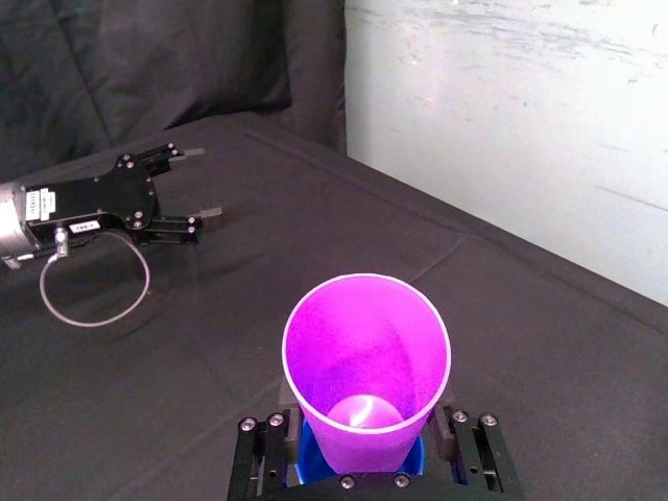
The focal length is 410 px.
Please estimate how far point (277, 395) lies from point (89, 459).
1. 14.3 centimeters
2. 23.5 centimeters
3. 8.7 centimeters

1

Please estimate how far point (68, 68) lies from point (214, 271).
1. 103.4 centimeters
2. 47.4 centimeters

2

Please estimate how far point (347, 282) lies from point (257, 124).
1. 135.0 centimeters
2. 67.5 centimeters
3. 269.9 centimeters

2

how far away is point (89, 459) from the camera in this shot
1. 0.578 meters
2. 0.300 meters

2

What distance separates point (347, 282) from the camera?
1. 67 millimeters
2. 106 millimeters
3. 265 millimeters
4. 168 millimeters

4

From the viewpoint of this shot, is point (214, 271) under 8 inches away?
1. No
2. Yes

1

